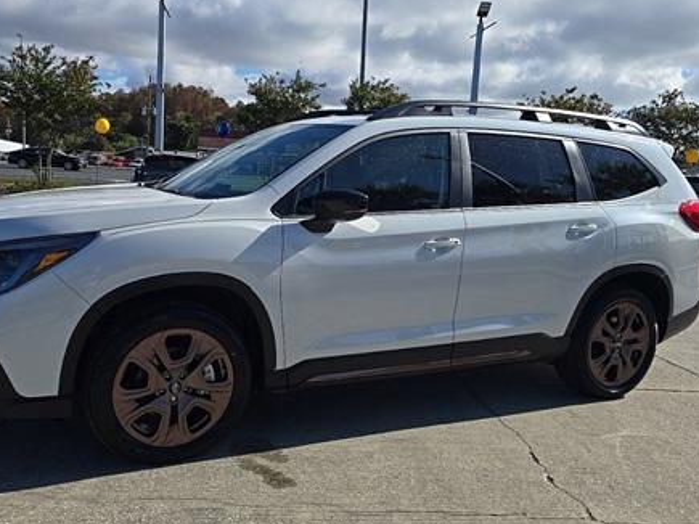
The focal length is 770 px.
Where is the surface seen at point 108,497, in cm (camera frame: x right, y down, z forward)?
(-110, 108, 345)

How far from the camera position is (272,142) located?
468cm

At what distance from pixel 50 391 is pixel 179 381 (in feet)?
1.99

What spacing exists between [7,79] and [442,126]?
21868 mm

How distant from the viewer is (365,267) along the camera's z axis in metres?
4.11

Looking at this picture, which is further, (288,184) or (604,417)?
(604,417)

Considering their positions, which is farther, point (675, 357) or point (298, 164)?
point (675, 357)

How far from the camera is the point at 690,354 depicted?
6916mm

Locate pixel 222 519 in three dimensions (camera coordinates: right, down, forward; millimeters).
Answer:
(-555, 1127, 3313)

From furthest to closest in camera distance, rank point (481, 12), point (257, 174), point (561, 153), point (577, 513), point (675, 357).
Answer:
point (481, 12), point (675, 357), point (561, 153), point (257, 174), point (577, 513)

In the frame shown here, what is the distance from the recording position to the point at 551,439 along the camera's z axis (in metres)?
4.53

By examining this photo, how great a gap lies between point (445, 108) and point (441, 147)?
0.39 meters

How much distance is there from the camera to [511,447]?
14.3ft

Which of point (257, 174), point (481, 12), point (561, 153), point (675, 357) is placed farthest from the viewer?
point (481, 12)

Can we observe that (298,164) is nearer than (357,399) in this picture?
Yes

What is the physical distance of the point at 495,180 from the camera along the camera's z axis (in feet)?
15.4

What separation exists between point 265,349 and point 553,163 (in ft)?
7.57

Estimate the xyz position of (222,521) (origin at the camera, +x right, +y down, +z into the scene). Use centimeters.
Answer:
(-55, 113, 330)

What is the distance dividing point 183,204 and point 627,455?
111 inches

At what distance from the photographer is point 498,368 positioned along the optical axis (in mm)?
6022

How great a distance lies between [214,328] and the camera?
3801 millimetres

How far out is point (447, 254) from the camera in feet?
14.3

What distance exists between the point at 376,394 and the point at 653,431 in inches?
68.5
